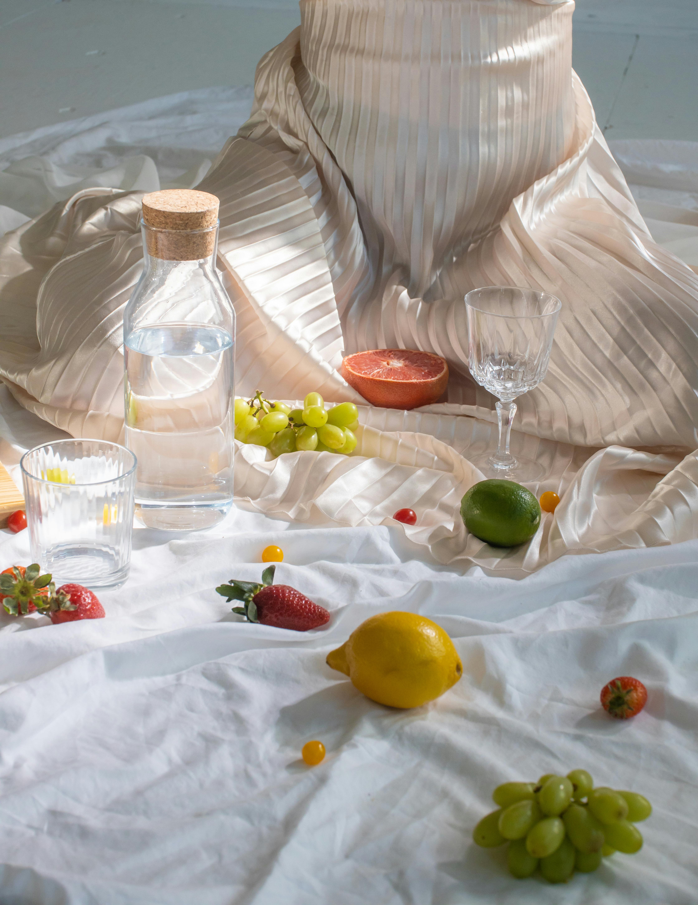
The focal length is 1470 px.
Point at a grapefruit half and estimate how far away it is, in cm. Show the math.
Position in the image: (396, 376)
Opposite edges: (342, 372), (448, 381)
Size in pixels = √((448 − 342)² + (381 − 372)²) = 106 px
Actual size ≈ 10.1 cm
Distance from the camera = focal length × actual size / size in pixels = 1470 × 10.1 / 106 = 140.1 cm
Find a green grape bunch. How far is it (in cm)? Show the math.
Position in the image: (561, 824)
Opposite edges: (473, 832), (650, 814)
Size in pixels = √((650 − 473)² + (832 − 814)²) = 178 px
Actual size ≈ 10.3 cm
Distance from the camera = focal length × actual size / size in pixels = 1470 × 10.3 / 178 = 85.1 cm
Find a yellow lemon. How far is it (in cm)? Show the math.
Position in the image: (398, 659)
Opposite edges: (329, 653), (461, 666)
Size in pixels = √((461 − 329)² + (666 − 653)²) = 133 px
Actual size ≈ 8.7 cm
Distance from the camera = focal length × actual size / size in pixels = 1470 × 8.7 / 133 = 96.2 cm
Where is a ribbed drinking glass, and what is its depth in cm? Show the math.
Position in the image: (509, 360)
Opposite edges: (509, 476), (511, 286)
Size in pixels = √((511 − 509)² + (476 − 286)²) = 190 px
Actual size ≈ 16.2 cm
Distance from the camera = focal length × actual size / size in pixels = 1470 × 16.2 / 190 = 125.3 cm
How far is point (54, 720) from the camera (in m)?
0.967
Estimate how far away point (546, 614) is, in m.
1.085
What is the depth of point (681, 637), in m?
1.034
